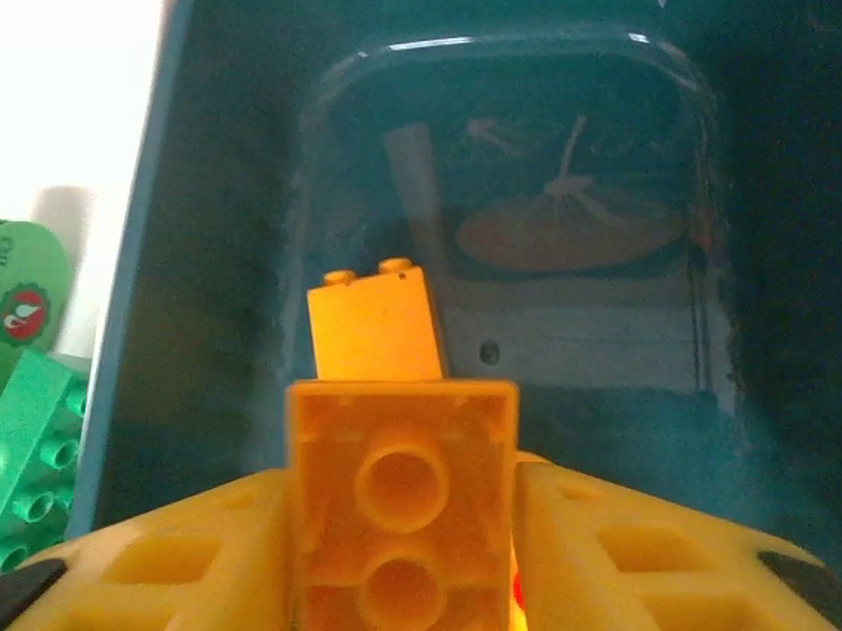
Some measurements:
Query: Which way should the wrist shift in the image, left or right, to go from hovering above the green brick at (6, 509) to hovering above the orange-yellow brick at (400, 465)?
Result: right
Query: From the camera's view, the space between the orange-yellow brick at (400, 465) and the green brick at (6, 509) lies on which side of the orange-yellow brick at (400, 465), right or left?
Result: left
